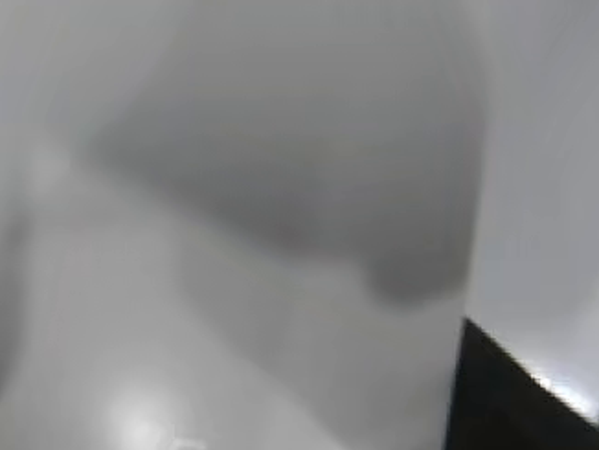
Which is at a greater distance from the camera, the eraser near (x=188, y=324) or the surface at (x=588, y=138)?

the surface at (x=588, y=138)

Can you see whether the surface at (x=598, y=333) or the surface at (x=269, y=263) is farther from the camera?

the surface at (x=598, y=333)

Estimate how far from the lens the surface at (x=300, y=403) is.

10.4 cm

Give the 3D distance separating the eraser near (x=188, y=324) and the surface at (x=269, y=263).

1.1 cm

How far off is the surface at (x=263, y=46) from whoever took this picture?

9.1 cm

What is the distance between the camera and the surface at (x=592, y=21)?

17.6 cm

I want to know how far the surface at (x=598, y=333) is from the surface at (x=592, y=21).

7.0 cm

